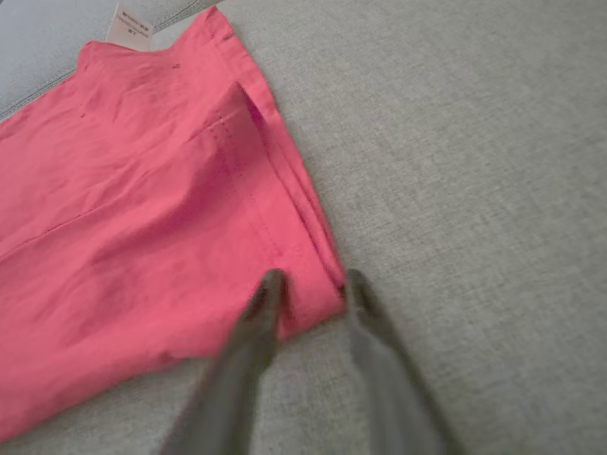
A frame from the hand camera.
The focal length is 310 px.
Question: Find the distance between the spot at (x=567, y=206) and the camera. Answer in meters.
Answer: I'd say 0.099 meters.

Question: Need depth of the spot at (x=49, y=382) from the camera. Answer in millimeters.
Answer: 106 millimeters or so.

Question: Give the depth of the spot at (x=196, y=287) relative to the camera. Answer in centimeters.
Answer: Around 11.5 centimeters.

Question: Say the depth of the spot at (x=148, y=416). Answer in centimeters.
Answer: About 9.9 centimeters from the camera.

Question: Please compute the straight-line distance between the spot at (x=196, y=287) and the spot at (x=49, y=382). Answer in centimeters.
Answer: 6.2 centimeters or so.

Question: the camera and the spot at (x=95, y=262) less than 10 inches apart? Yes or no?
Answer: yes

